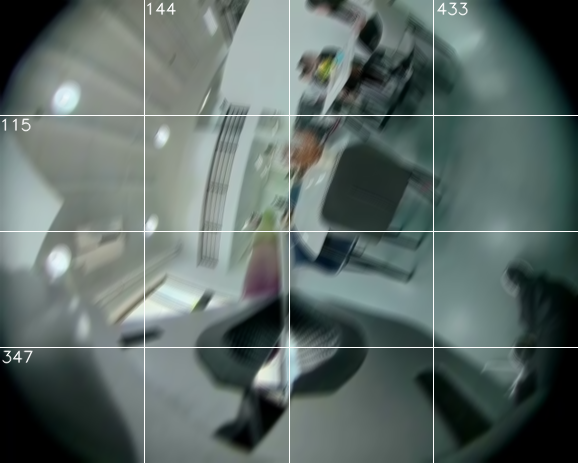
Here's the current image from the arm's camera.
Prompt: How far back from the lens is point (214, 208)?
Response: about 14.7 feet

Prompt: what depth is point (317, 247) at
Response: about 2.2 feet

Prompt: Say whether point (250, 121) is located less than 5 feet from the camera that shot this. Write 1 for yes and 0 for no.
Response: 0

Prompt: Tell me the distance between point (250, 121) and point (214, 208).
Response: about 10.4 feet

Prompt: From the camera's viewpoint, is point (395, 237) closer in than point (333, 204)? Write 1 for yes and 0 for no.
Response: 0

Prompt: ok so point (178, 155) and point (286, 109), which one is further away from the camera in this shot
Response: point (178, 155)

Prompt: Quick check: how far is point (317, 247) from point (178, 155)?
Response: about 18.9 feet

